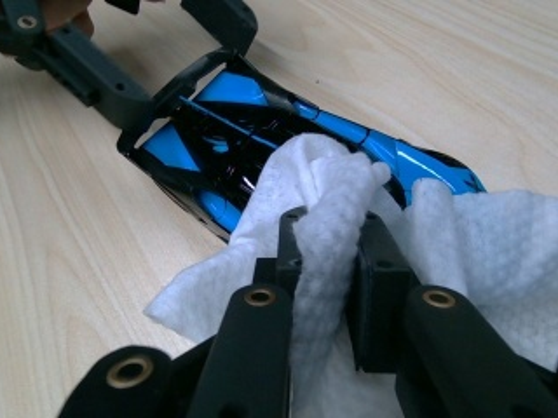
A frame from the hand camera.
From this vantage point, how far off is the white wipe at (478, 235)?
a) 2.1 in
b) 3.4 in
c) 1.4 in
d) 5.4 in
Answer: b
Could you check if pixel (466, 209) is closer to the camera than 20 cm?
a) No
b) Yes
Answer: b
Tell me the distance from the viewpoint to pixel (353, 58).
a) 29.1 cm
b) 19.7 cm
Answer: b
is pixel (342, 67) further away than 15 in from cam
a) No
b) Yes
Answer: a
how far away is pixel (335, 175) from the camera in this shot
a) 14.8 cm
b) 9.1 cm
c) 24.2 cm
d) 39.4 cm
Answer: b
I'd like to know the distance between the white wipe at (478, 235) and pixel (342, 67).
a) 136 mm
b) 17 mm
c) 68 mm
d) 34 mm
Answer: a
